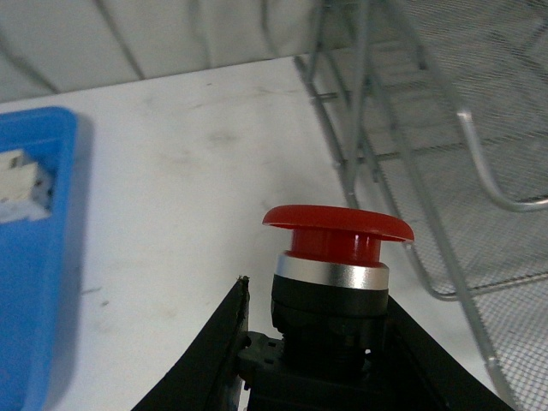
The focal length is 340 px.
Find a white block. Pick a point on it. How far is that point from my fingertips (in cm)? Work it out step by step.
Where the fingertips would meet: pixel (303, 282), depth ≈ 10.2 cm
White block: pixel (17, 184), depth ≈ 31.6 cm
Forward = object depth − fingertip depth = 31.6 − 10.2 = 21.4 cm
Right of the fingertips ≈ -24.8 cm
Down from the fingertips ≈ -4.6 cm
Straight-line distance = √(forward² + right² + down²) = √(21.4² + (-24.8)² + (-4.6)²) = 33.1 cm
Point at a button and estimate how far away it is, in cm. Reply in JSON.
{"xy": [338, 248], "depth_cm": 7.7}
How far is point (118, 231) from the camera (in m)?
0.333
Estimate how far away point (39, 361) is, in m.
0.248
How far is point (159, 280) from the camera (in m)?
0.311
